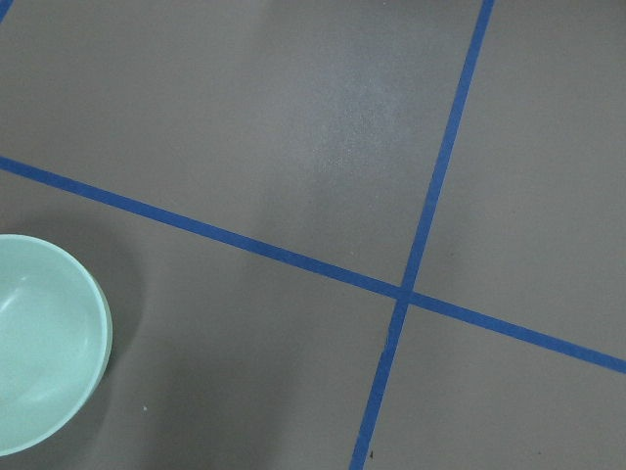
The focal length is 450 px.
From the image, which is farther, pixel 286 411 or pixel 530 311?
pixel 530 311

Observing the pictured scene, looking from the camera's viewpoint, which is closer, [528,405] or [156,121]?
[528,405]

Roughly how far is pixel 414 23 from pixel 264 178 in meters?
0.195

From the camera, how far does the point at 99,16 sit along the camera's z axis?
1.266 ft

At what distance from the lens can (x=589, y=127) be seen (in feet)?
1.277

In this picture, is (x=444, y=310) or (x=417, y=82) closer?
(x=444, y=310)

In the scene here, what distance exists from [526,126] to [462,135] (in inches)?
2.28

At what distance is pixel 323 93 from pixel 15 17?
0.888 feet

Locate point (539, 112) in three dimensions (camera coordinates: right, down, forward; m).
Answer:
(0.196, -0.105, 0.390)

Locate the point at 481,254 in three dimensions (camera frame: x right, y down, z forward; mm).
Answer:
(136, 17, 363)

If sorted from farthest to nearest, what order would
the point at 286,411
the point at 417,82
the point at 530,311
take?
the point at 417,82, the point at 530,311, the point at 286,411

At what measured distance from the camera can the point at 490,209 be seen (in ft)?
1.216

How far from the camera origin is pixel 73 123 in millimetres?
366

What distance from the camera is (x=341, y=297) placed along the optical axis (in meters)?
0.351

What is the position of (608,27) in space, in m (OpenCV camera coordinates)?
(0.270, -0.188, 0.409)

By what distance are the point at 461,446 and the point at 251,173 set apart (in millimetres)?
262

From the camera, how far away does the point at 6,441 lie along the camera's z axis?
282mm

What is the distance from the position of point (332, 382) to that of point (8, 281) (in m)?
0.247

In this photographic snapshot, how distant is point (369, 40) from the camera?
39.4cm

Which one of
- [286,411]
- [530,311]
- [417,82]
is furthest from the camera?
[417,82]

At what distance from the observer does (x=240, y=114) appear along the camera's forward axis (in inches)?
14.76

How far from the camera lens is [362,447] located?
330 millimetres

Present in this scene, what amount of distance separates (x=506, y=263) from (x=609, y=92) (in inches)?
7.34
